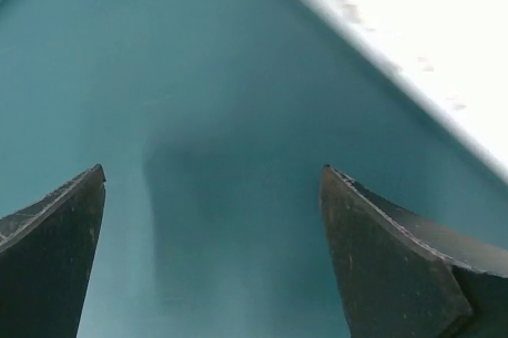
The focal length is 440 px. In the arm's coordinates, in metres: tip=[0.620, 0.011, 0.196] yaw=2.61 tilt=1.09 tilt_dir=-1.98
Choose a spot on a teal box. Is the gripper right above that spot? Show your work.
Teal box: pixel (133, 47)
Going straight down, the gripper lands at: (223, 183)
Error right in the picture ≈ -0.038 m
Error up in the picture ≈ 0.059 m
Picture right, in the arm's axes = (cos(yaw), sin(yaw)) = (cos(2.61), sin(2.61)) = (-0.862, 0.507)
Picture up, in the arm's axes = (-sin(yaw), cos(yaw)) = (-0.507, -0.862)
Move = error right × picture right + error up × picture up = -0.038 × (-0.862, 0.507) + 0.059 × (-0.507, -0.862) = (0.003, -0.070) m
New position = tip + move = (0.620, 0.011) + (0.003, -0.070) = (0.623, -0.059) m
Distance to move = √(0.003² + (-0.070)²) = 0.070 m
Lined up (within 0.02 m)? 0.070 ≥ 0.02, so no
